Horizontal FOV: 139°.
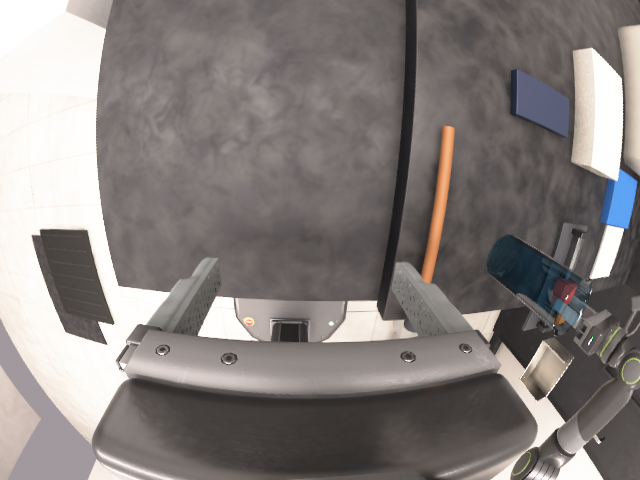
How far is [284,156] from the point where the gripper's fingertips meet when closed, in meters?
0.207

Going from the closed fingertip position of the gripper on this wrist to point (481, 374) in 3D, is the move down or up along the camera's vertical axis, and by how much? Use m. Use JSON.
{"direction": "down", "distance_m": 0.018}

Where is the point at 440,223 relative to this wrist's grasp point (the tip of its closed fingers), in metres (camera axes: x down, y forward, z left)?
(-0.042, 0.141, -0.157)

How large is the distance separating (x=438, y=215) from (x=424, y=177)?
50mm

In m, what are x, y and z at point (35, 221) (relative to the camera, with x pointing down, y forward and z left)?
(-0.133, 1.089, 2.045)

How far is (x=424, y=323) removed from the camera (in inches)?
4.66

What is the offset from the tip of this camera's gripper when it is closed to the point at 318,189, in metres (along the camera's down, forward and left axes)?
(-0.088, 0.177, -0.005)

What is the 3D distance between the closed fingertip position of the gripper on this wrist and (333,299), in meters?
0.251

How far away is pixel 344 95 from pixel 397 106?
0.072 metres

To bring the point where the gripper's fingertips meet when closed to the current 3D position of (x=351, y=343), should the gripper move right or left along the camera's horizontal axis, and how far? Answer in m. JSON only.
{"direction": "right", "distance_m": 0.017}

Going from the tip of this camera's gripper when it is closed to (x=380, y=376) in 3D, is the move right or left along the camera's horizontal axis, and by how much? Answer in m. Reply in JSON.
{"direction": "right", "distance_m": 0.023}

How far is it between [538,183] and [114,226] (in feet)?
2.241

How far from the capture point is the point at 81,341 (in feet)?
4.816

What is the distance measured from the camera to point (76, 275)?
4.042ft

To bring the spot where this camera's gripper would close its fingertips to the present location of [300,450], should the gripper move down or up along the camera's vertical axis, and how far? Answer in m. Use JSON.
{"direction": "down", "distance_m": 0.020}

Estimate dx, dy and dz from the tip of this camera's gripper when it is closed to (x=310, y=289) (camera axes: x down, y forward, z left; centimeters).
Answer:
(5.3, 23.0, 0.7)

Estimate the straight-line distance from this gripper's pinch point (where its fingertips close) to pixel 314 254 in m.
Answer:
0.210

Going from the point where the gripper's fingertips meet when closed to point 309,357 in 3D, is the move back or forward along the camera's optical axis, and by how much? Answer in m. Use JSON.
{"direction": "back", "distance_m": 0.095}

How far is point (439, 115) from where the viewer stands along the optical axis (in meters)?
0.275

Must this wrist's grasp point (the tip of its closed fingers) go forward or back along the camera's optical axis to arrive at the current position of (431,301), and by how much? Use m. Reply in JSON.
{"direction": "back", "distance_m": 0.042}
